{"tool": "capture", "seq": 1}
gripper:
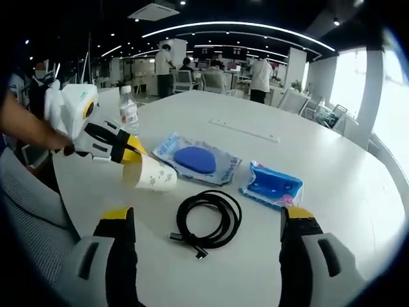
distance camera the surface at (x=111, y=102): About 1.538 meters.
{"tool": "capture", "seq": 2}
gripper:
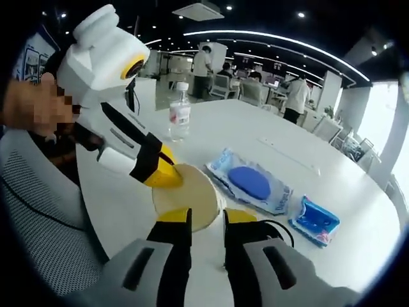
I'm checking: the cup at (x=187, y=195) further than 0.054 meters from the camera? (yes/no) Yes.
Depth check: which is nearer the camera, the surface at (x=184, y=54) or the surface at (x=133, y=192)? The surface at (x=133, y=192).
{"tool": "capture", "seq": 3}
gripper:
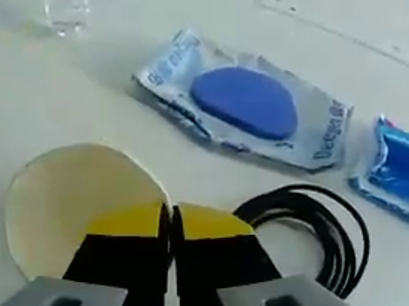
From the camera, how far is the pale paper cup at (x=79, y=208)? About 0.125 meters.
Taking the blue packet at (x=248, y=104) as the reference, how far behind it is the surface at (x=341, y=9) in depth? About 0.211 meters.
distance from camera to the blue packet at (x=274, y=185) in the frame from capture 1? About 0.256 meters.
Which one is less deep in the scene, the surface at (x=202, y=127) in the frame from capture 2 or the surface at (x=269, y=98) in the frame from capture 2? The surface at (x=202, y=127) in the frame from capture 2.
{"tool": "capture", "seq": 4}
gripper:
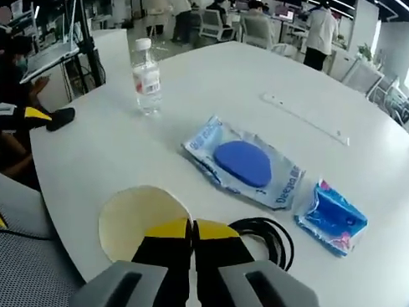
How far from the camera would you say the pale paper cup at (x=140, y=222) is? About 0.118 meters.
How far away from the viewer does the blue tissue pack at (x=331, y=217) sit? About 0.220 meters.
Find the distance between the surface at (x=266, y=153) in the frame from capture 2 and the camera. About 0.433 meters.
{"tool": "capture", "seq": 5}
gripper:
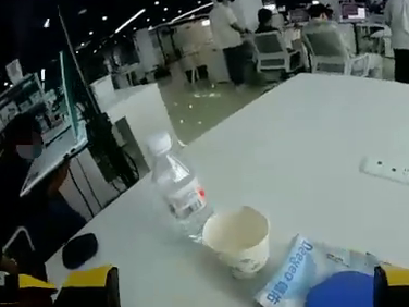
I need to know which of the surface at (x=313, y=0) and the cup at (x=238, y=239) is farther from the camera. The surface at (x=313, y=0).
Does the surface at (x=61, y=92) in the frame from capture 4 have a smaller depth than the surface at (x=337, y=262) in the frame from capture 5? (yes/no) No.
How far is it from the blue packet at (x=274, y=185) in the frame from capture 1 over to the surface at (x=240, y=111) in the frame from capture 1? About 0.538 meters.
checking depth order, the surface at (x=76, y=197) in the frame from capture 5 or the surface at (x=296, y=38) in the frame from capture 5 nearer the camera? The surface at (x=76, y=197) in the frame from capture 5.
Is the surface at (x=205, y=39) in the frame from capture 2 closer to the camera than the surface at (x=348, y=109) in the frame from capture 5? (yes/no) No.
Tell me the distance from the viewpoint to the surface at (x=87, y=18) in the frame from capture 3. About 0.372 meters.
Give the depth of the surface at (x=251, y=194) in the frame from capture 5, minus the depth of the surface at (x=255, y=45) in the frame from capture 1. -3.769 meters.
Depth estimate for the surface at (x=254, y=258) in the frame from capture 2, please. About 0.045 meters.
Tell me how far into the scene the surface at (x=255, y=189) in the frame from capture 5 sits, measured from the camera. About 0.400 meters.
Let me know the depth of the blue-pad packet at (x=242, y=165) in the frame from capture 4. About 0.296 meters.
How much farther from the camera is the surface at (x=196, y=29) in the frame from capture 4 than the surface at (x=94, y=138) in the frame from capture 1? 2.760 meters.
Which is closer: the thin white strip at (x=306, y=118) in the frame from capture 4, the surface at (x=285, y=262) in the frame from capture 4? The surface at (x=285, y=262) in the frame from capture 4.
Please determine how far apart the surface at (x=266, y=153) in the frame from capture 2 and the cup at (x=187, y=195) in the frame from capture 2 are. About 0.376 meters.
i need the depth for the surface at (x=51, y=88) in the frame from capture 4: About 1.126 meters.
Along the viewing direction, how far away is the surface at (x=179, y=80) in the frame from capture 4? About 0.519 meters.
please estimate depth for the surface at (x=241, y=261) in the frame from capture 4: About 0.068 meters.
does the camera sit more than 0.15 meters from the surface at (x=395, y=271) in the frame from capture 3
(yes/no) Yes.
